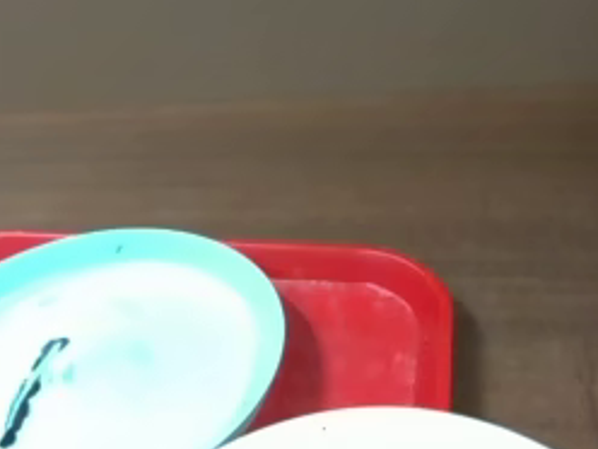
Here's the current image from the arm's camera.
Relative to the camera, the surface at <85, 261> sits at a depth of 17.0 inches.
The direct distance between the surface at <314, 327> and the surface at <85, 261> works out to 5.3 inches.
The surface at <314, 327> has a depth from the camera of 15.6 inches.
The 3D distance between the surface at <15, 220> and the surface at <584, 409> comes to 13.9 inches.
Along the depth axis, the surface at <15, 220> lies beyond the surface at <584, 409> by 6.5 inches.
The camera sees the surface at <312, 206> at a depth of 19.3 inches.
